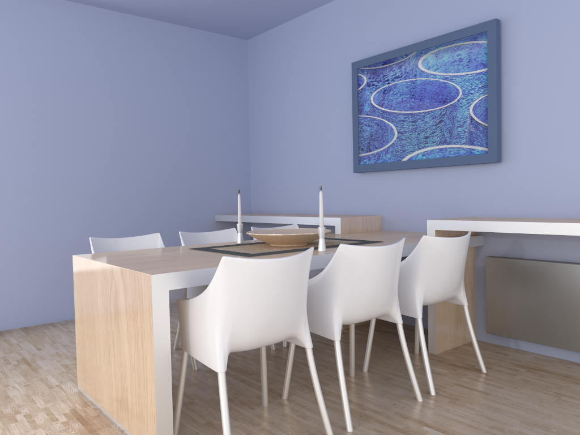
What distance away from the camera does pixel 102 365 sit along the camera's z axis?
7.75 ft

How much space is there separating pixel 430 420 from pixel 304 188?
2.84 meters

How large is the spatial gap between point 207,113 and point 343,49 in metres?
1.57

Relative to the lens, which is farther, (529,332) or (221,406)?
(529,332)

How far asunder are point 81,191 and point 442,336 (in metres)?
3.15

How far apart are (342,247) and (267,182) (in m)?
3.11

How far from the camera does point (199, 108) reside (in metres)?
5.03

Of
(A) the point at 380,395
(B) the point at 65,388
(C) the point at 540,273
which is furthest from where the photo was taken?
(C) the point at 540,273

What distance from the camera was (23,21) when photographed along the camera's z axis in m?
4.02

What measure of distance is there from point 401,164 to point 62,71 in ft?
9.54

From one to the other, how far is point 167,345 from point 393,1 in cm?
315

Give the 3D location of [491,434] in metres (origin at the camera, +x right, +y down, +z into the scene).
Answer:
(0.83, 0.90, 2.07)

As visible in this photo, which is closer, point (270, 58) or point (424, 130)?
point (424, 130)

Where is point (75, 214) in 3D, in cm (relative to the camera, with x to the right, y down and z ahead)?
(-184, -3, 430)

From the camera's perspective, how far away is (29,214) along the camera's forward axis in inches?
160

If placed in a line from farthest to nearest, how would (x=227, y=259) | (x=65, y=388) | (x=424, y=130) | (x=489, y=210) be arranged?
(x=424, y=130)
(x=489, y=210)
(x=65, y=388)
(x=227, y=259)

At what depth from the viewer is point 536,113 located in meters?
3.05

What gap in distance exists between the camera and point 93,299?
7.96ft

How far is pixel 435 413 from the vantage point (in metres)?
2.29

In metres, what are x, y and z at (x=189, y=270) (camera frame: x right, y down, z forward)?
(-0.40, 0.21, 1.98)

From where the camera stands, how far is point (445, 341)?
10.5 ft

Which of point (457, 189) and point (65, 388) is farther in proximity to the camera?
point (457, 189)

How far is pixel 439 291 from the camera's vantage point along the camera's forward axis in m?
2.65
